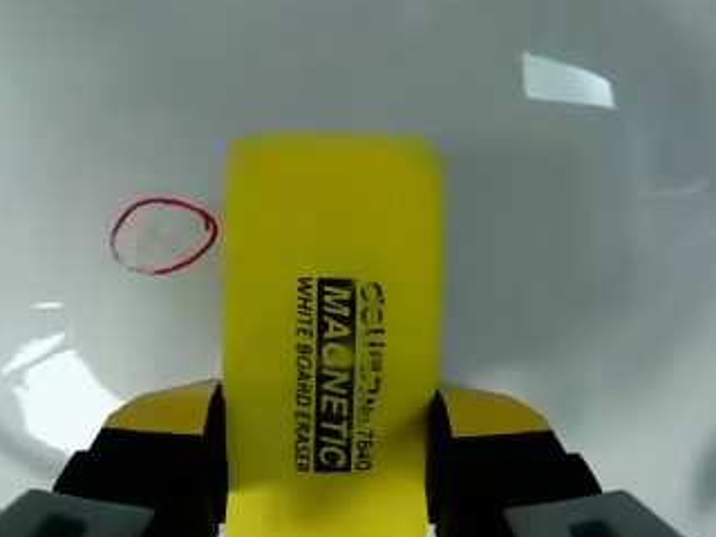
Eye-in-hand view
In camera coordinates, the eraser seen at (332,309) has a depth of 4 in.
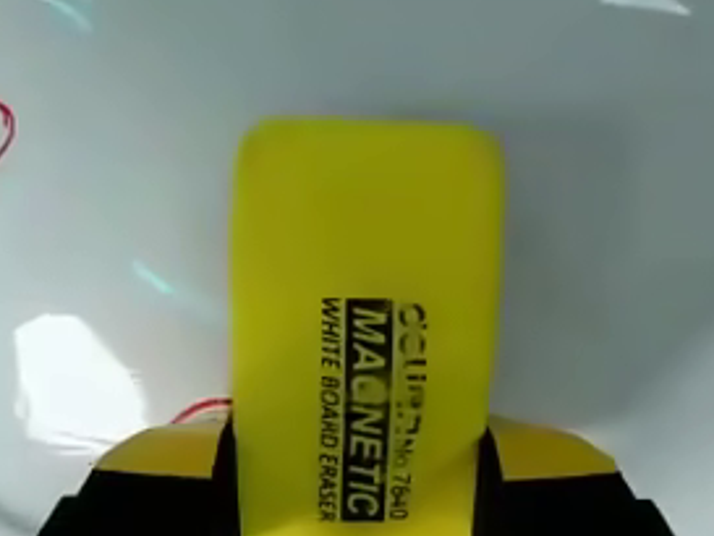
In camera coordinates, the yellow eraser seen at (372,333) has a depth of 4 in.
